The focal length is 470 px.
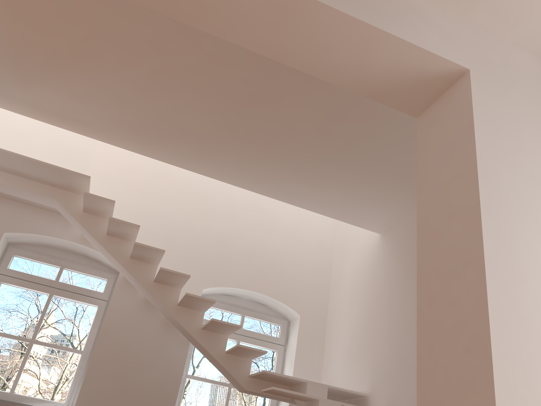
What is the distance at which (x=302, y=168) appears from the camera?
4.55 m

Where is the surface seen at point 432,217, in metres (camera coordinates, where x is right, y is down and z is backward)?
(0.90, 0.08, -2.61)

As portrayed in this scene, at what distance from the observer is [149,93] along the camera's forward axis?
395 centimetres

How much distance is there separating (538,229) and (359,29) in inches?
55.2

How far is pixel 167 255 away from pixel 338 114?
2.96 metres

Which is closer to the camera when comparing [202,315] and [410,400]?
[410,400]

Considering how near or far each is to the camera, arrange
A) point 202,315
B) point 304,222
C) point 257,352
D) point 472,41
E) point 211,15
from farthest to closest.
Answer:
point 304,222 > point 202,315 > point 257,352 > point 472,41 > point 211,15

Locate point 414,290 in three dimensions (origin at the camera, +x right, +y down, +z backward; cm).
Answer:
(138, 84, -450)

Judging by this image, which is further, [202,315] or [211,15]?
[202,315]

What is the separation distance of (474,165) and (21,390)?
6549mm

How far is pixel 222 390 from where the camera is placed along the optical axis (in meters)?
7.29

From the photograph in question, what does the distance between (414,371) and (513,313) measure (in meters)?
2.31

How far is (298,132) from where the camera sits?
410 centimetres

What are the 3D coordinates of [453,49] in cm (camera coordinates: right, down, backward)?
(107, -90, -274)

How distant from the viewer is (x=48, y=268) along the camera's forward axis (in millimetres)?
7140

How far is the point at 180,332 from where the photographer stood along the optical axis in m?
5.38

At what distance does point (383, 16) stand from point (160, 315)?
408 centimetres

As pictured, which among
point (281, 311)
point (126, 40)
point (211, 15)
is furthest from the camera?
point (281, 311)

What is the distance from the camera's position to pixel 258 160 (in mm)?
4554

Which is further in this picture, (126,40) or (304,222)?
(304,222)

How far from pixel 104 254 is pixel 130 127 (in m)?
1.41

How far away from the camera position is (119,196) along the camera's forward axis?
5811 millimetres

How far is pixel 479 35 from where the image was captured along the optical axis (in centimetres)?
291
